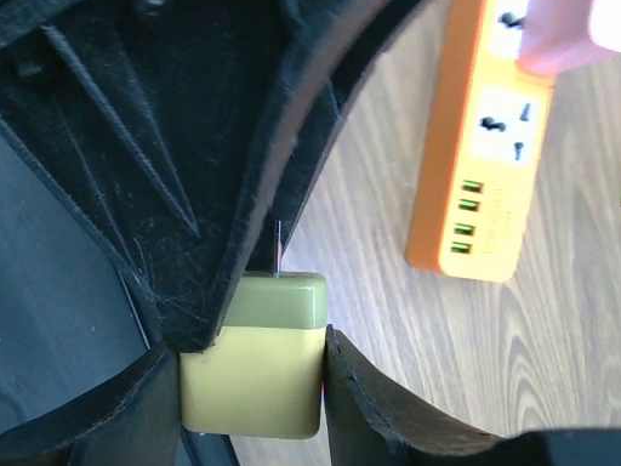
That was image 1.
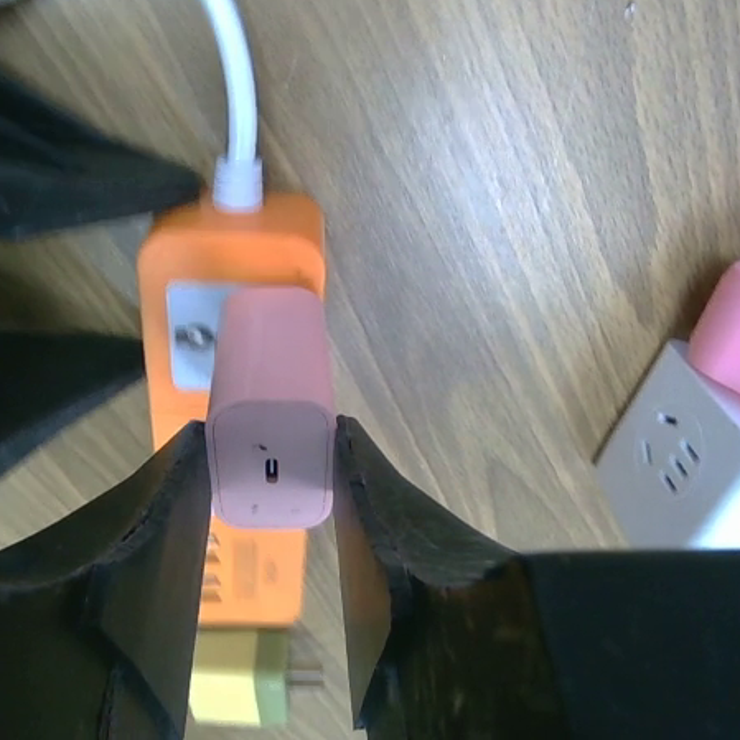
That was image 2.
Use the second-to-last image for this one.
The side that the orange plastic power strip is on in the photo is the right.
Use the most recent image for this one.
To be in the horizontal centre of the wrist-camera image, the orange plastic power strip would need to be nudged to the right.
